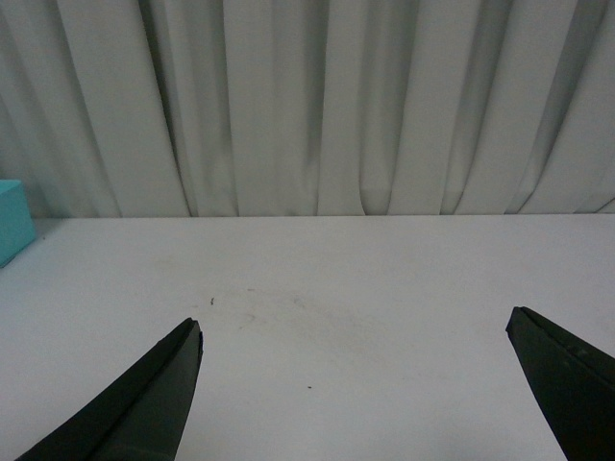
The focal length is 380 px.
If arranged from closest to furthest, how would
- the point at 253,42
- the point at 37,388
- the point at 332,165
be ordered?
the point at 37,388 < the point at 253,42 < the point at 332,165

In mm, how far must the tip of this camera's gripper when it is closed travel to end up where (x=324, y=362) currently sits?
333

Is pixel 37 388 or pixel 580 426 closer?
pixel 580 426

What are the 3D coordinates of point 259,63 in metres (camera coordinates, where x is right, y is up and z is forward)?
(-0.062, 0.220, 0.488)

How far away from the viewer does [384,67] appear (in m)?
0.51

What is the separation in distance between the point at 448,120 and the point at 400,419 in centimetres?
39.6

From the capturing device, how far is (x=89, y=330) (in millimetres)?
457

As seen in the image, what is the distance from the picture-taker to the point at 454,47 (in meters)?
0.48

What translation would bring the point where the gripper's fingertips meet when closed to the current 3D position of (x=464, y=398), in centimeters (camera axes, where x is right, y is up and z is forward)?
(14.6, -13.8, 27.3)

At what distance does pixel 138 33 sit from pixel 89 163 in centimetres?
20.8

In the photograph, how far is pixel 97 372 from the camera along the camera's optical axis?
40.4cm

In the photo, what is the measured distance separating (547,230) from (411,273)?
27.7cm

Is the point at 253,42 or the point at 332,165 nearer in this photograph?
the point at 253,42

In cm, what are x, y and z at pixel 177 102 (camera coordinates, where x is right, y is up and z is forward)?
(-18.4, 18.7, 53.7)

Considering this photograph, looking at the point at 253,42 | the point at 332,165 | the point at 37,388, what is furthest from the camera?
the point at 332,165

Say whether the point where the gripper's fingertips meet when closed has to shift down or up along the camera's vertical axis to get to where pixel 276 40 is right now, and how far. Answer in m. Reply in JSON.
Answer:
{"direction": "up", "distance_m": 0.269}

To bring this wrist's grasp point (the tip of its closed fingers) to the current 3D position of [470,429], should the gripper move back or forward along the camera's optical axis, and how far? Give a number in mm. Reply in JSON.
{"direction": "forward", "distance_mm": 244}

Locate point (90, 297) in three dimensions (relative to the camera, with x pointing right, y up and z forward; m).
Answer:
(-0.297, -0.085, 0.519)

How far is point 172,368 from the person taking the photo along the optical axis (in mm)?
86

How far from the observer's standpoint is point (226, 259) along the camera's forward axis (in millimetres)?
597

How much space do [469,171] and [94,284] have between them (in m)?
0.58

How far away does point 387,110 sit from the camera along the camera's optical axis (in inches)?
21.58

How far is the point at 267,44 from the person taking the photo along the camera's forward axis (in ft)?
1.57

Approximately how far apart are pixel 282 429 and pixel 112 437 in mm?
313

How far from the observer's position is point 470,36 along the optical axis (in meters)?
0.47

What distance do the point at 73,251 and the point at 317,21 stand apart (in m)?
0.52
